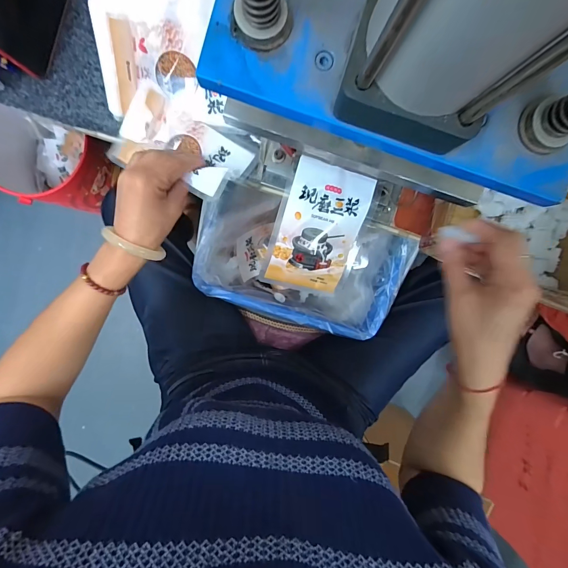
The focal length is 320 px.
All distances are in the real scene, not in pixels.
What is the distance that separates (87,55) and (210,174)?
215 millimetres

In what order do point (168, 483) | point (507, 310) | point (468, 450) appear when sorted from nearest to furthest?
point (168, 483), point (507, 310), point (468, 450)

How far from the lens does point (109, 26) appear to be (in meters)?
0.35

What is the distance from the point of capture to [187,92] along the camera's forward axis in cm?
39.3

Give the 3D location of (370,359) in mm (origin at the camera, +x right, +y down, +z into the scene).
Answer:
(162, 141, 601)

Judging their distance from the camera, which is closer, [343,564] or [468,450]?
[343,564]

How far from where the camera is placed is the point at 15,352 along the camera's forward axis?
33.3 centimetres

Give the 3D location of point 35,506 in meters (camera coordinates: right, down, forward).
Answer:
(-0.166, 0.149, 0.214)

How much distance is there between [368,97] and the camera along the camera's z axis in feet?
0.54

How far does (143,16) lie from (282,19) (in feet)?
0.90

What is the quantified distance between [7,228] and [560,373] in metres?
1.82

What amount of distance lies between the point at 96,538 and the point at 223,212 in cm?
45.9

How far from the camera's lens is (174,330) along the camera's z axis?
576 mm

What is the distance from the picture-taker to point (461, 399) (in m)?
0.30

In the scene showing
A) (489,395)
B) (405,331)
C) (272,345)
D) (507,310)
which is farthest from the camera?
(272,345)

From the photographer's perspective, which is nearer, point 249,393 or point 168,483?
point 168,483

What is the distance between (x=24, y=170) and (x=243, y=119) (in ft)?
2.89

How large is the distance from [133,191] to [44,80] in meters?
0.22

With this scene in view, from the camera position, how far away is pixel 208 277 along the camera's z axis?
0.57 metres

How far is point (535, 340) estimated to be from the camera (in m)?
1.09

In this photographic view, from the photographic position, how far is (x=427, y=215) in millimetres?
424

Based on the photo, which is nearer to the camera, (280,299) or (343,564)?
(343,564)

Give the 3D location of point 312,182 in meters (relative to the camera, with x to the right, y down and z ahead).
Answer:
(0.033, -0.116, 0.368)
